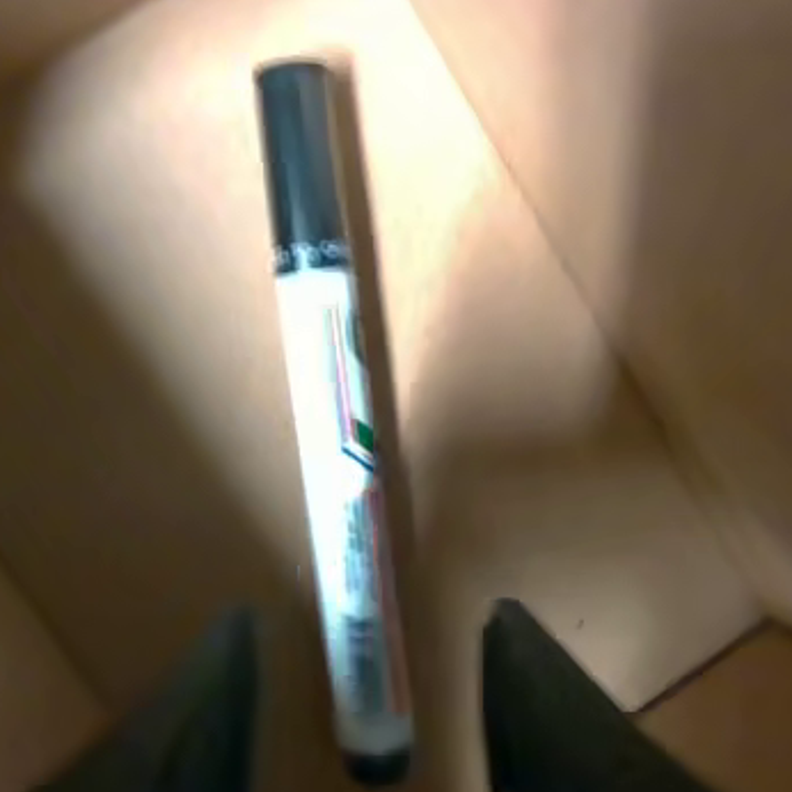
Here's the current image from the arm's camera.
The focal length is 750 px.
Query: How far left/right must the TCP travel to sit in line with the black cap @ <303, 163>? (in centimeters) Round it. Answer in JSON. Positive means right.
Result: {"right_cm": -1}
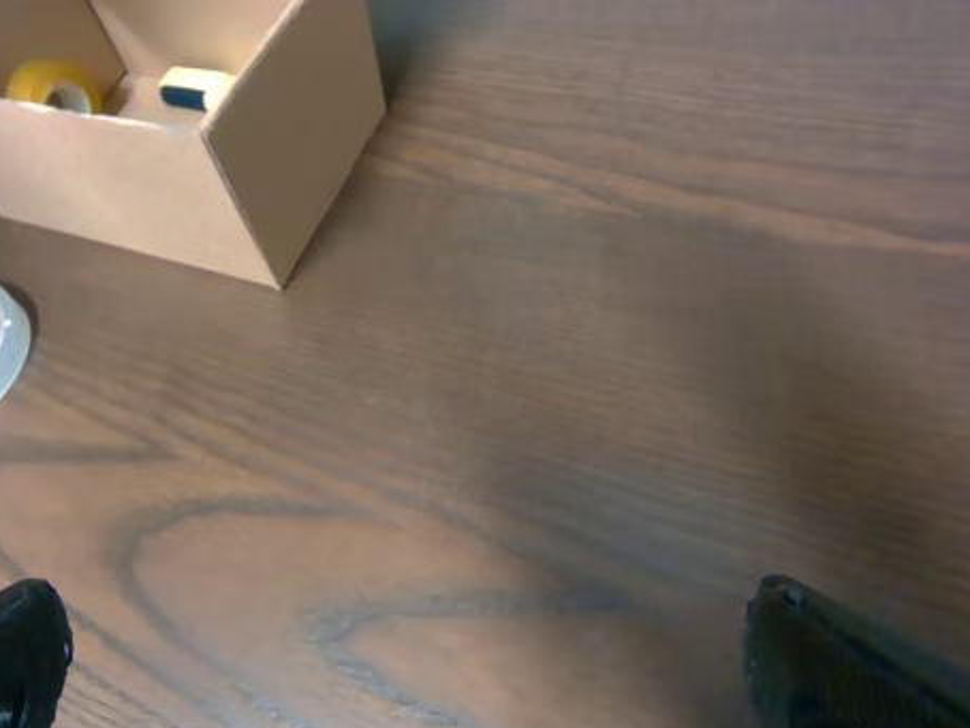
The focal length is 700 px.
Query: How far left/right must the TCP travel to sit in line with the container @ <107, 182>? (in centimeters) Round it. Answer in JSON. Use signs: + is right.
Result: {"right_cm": -13}
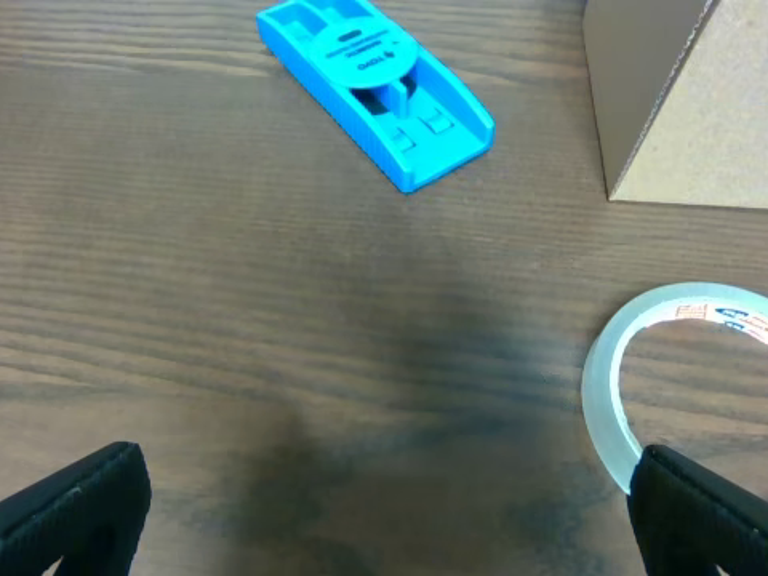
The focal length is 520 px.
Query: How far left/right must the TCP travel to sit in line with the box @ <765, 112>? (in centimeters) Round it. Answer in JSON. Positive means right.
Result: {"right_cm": 13}
